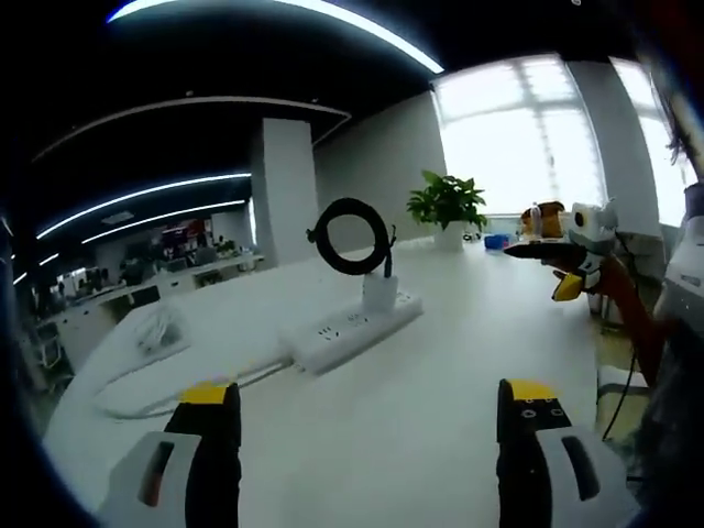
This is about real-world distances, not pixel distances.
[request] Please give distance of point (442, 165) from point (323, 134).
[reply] 2.09 metres
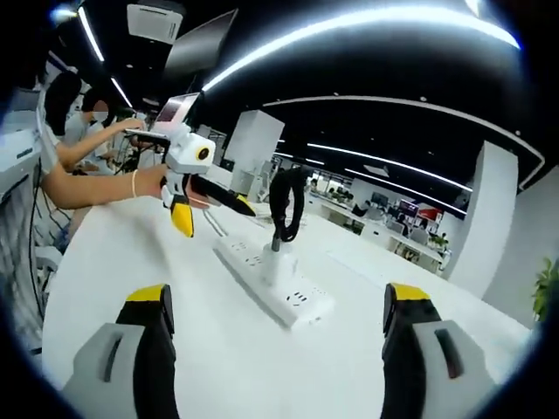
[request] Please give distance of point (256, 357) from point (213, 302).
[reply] 0.09 metres
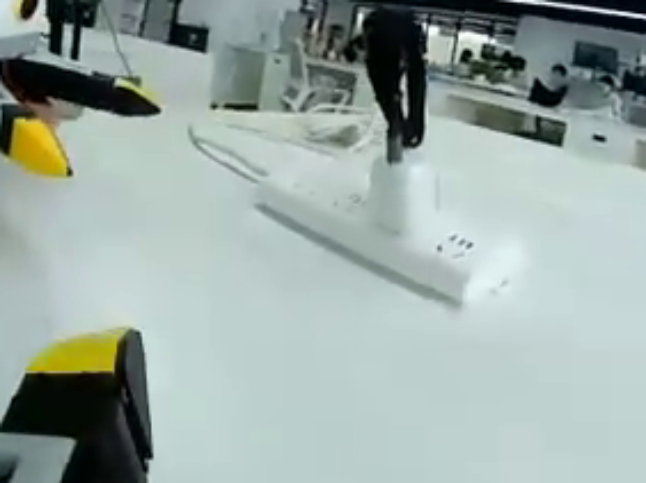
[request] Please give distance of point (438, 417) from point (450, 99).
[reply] 2.93 metres
